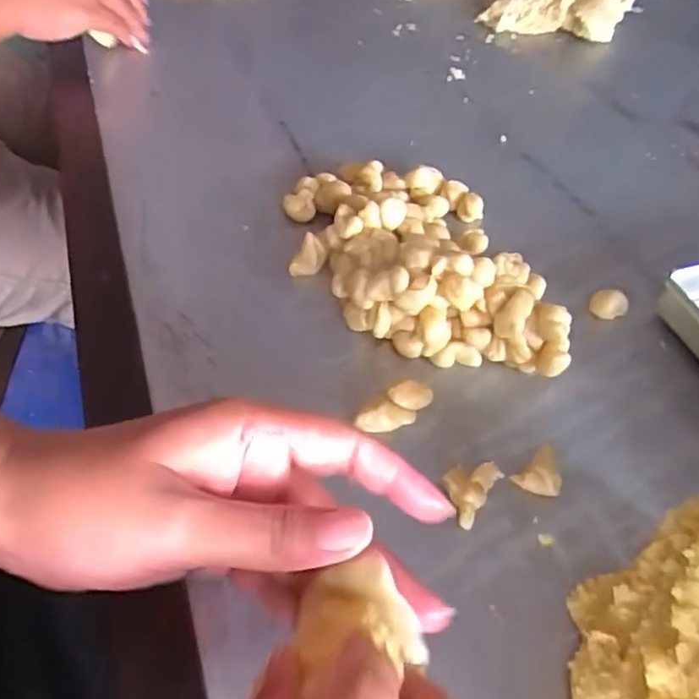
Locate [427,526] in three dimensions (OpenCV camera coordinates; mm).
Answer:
(37, 85, 300)

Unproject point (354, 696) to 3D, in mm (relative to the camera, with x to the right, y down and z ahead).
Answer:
(1, 87, 159)

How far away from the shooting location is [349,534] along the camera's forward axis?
8.23 inches

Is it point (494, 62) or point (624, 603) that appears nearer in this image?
point (624, 603)

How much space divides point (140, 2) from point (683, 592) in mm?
679

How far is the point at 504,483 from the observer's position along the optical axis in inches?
12.67

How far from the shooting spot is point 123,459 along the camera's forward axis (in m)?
0.20

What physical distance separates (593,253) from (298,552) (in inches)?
13.22

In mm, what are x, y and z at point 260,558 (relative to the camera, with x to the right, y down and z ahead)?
(-29, 69, 208)

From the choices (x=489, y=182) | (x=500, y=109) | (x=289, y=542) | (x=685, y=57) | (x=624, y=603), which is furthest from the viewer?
(x=685, y=57)

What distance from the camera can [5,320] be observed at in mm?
725

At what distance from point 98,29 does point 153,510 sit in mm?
556

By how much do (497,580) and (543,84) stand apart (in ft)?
1.63

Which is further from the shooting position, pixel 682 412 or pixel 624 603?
pixel 682 412

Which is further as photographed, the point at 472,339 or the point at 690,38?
the point at 690,38

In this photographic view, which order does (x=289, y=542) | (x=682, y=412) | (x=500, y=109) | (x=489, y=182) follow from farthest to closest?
(x=500, y=109), (x=489, y=182), (x=682, y=412), (x=289, y=542)

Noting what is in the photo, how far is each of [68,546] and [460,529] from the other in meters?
0.18

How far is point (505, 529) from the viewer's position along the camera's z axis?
306 millimetres

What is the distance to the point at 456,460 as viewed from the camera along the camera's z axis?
32.9 centimetres

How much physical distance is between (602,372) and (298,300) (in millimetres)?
191

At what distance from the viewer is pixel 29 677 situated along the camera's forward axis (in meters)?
0.34

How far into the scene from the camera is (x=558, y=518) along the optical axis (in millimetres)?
310

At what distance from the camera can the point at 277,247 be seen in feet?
1.44
